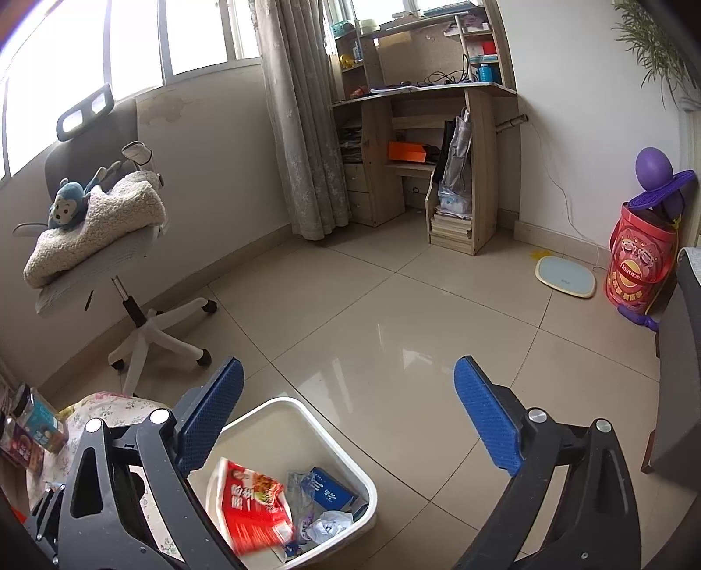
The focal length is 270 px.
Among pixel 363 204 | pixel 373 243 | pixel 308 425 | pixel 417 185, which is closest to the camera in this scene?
pixel 308 425

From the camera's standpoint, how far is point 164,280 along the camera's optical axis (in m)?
1.135

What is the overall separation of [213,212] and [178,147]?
393 millimetres

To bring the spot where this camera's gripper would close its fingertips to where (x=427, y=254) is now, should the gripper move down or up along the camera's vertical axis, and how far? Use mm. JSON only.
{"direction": "up", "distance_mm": 175}

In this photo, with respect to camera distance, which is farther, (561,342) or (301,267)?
(301,267)

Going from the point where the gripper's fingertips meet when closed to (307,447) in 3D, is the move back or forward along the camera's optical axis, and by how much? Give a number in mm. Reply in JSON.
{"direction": "forward", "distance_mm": 276}

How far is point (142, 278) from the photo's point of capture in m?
1.046

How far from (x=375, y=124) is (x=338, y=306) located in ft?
3.196

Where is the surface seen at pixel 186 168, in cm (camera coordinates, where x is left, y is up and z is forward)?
(78.8, 56.9, 103.3)

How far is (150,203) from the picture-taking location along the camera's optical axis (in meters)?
0.497

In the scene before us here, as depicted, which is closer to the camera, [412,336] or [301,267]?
[412,336]

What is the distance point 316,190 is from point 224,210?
1.608 ft

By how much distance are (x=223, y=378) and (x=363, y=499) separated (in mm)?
490

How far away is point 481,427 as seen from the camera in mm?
80

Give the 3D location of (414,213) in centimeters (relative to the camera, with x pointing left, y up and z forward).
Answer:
(-38.7, 44.3, 156.2)

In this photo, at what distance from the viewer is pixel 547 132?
74.1cm

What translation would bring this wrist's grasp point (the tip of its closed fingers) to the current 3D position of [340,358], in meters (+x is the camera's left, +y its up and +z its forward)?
(0.031, -0.169, 0.634)

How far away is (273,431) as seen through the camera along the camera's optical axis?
14.33 inches

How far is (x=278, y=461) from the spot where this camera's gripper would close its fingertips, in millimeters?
391

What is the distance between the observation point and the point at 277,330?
90.3 cm

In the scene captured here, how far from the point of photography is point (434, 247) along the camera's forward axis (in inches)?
46.84

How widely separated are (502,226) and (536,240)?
0.732 feet

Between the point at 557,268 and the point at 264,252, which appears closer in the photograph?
the point at 557,268

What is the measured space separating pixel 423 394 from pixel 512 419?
1.994 ft

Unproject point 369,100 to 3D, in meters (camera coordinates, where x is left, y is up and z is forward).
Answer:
(-0.096, 0.946, 1.135)

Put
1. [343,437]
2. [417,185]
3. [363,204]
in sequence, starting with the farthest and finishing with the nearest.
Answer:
[417,185], [363,204], [343,437]

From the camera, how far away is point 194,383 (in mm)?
737
